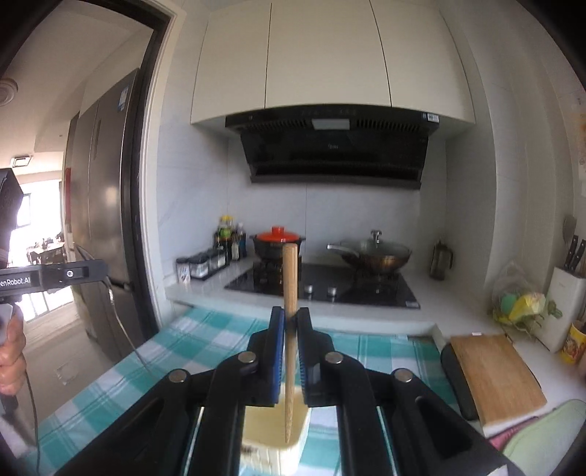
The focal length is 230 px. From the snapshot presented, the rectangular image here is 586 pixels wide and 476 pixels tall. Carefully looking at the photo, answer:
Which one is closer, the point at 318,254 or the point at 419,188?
the point at 419,188

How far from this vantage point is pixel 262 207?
4.121 ft

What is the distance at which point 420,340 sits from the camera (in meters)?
0.579

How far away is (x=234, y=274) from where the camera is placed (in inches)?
40.33

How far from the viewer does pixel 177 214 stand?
34.95 inches

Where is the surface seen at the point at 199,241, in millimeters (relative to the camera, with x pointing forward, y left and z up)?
(1059, 448, 55)

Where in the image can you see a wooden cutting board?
(494,374)

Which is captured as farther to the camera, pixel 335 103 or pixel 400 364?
pixel 335 103

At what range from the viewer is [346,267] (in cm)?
112.6

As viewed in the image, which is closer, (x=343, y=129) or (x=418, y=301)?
(x=418, y=301)

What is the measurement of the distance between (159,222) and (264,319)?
0.552 meters

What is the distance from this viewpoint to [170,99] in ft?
2.246

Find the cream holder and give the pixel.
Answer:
(256, 421)

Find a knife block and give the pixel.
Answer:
(568, 297)

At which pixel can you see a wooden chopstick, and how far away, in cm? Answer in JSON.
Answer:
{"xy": [290, 278], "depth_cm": 11.9}

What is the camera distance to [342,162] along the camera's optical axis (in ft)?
3.160

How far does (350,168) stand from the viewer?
988mm

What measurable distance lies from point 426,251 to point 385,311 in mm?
597

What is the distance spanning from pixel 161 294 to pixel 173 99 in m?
0.832

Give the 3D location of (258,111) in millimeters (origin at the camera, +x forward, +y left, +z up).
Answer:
(776, 126, 575)

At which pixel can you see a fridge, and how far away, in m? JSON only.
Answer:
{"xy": [103, 220], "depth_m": 0.813}

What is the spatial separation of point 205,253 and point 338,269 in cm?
64.6
